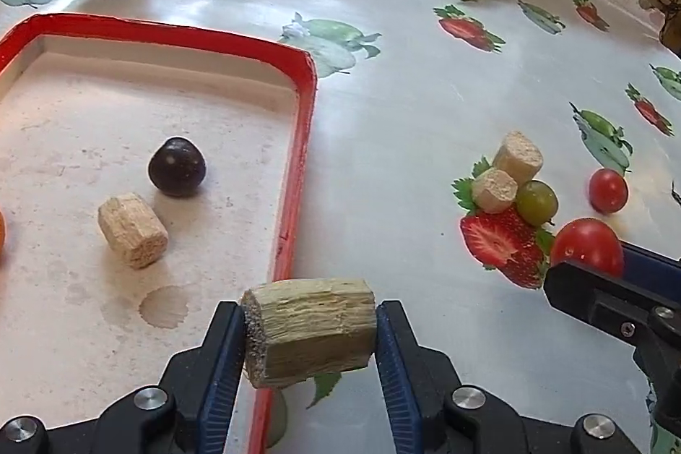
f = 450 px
**Which is closer to where the photo was taken from, the dark plum @ 177,166 or the red tray @ 309,72?**
the dark plum

**Does the dark plum @ 177,166 fit in 0.5 in of space side to side?**
no

**I need the actual distance from the dark plum @ 177,166 to the red tray @ 309,72, not the on-screen one. A rough figure will do.**
4 in

